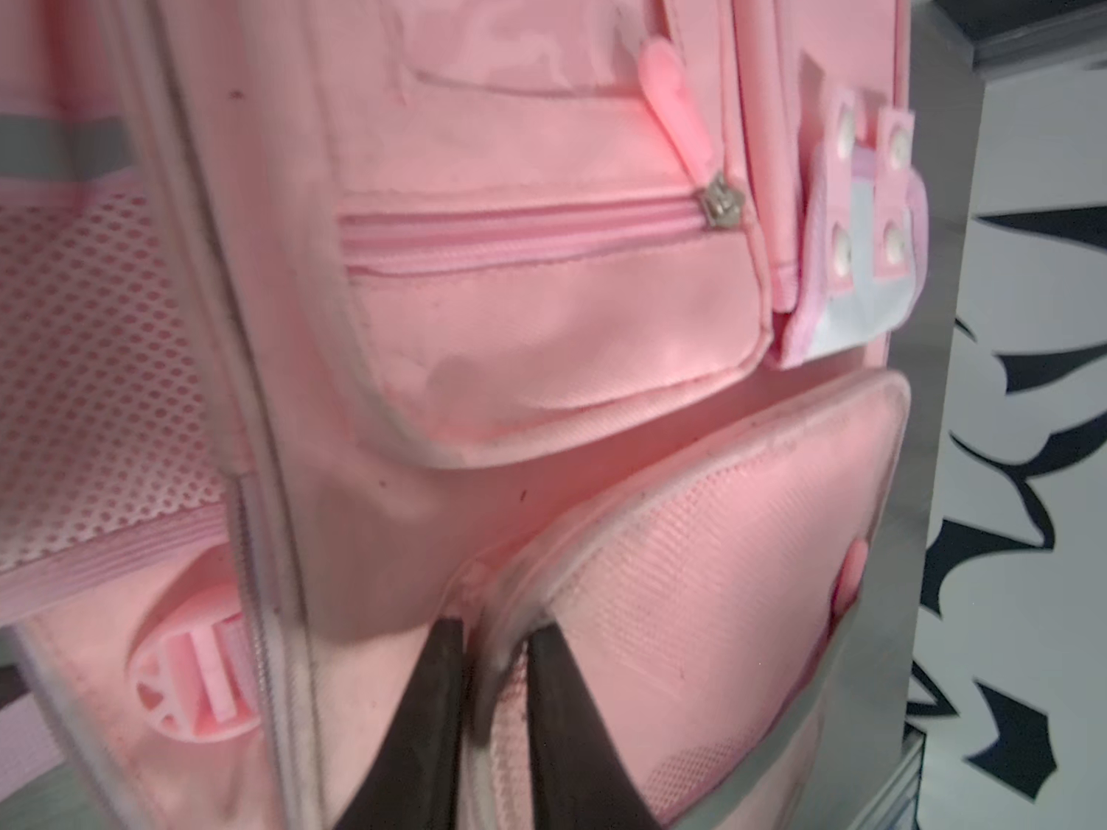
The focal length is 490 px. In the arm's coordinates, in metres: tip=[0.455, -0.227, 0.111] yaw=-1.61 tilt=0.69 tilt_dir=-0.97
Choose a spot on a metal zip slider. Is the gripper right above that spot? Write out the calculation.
Metal zip slider: at (721, 199)
Going straight down, the gripper lands at: (482, 657)
Offset right in the picture ~ 0.065 m
Offset up in the picture ~ 0.087 m
Picture right, in the arm's axes = (cos(yaw), sin(yaw)) = (cos(-1.61), sin(-1.61)) = (-0.039, -0.999)
Picture up, in the arm's axes = (-sin(yaw), cos(yaw)) = (0.999, -0.039)
Move = offset right * picture right + offset up * picture up = 0.065 * (-0.039, -0.999) + 0.087 * (0.999, -0.039) = (0.084, -0.068) m
Goal = tip + move = (0.455, -0.227) + (0.084, -0.068) = (0.539, -0.295) m
Distance to move = sqrt(0.084**2 + (-0.068)**2) = 0.108 m
Lined up (within 0.02 m)? 0.108 >= 0.02, so no
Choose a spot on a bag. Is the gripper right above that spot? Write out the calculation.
Bag: at (509, 275)
Going straight down, the gripper lands at: (482, 657)
Offset right in the picture ~ 0.004 m
Offset up in the picture ~ 0.067 m
Picture right, in the arm's axes = (cos(yaw), sin(yaw)) = (cos(-1.61), sin(-1.61)) = (-0.039, -0.999)
Picture up, in the arm's axes = (-sin(yaw), cos(yaw)) = (0.999, -0.039)
Move = offset right * picture right + offset up * picture up = 0.004 * (-0.039, -0.999) + 0.067 * (0.999, -0.039) = (0.067, -0.007) m
Goal = tip + move = (0.455, -0.227) + (0.067, -0.007) = (0.522, -0.234) m
Distance to move = sqrt(0.067**2 + (-0.007)**2) = 0.067 m
Lined up (within 0.02 m)? 0.067 >= 0.02, so no
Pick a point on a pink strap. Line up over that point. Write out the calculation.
Pink strap: at (4, 754)
Going straight down, the gripper lands at: (482, 657)
Offset right in the picture ~ -0.086 m
Offset up in the picture ~ -0.044 m
Picture right, in the arm's axes = (cos(yaw), sin(yaw)) = (cos(-1.61), sin(-1.61)) = (-0.039, -0.999)
Picture up, in the arm's axes = (-sin(yaw), cos(yaw)) = (0.999, -0.039)
Move = offset right * picture right + offset up * picture up = -0.086 * (-0.039, -0.999) + (-0.044) * (0.999, -0.039) = (-0.041, 0.088) m
Goal = tip + move = (0.455, -0.227) + (-0.041, 0.088) = (0.414, -0.139) m
Distance to move = sqrt((-0.041)**2 + 0.088**2) = 0.097 m
Lined up before the move (within 0.02 m)? 0.097 >= 0.02, so no
